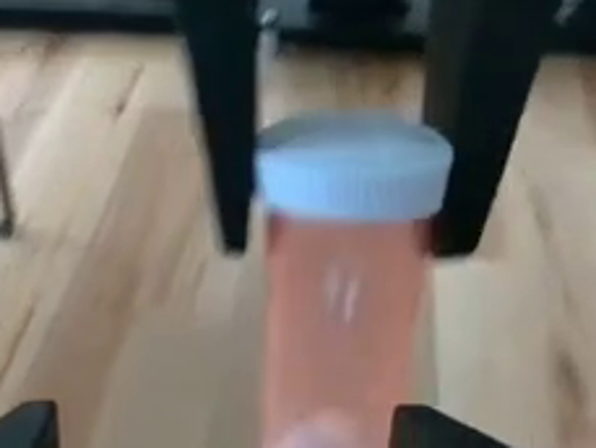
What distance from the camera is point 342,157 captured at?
115 millimetres

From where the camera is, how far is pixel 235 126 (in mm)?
123

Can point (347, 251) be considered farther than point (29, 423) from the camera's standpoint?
Yes

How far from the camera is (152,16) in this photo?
565 millimetres

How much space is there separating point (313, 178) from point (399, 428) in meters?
0.034

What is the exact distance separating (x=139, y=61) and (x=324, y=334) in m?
0.450

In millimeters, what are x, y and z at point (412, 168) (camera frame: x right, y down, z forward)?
(14, -7, 115)

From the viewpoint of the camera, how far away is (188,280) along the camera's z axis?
1.264 feet

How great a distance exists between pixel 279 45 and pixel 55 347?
28.0 centimetres

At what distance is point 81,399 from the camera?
1.069 feet

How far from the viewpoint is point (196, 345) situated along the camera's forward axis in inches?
13.90

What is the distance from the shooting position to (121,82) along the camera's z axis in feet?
1.716

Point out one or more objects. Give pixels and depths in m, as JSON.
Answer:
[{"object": "pink-red bottle", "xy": [350, 332], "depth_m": 0.124}]

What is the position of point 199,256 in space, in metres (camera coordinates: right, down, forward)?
(-0.047, 0.016, 0.397)

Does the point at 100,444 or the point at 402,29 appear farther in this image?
the point at 402,29

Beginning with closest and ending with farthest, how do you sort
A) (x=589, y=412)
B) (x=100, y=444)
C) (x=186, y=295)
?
(x=100, y=444)
(x=589, y=412)
(x=186, y=295)

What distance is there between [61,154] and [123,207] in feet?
0.203

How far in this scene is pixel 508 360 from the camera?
0.357m
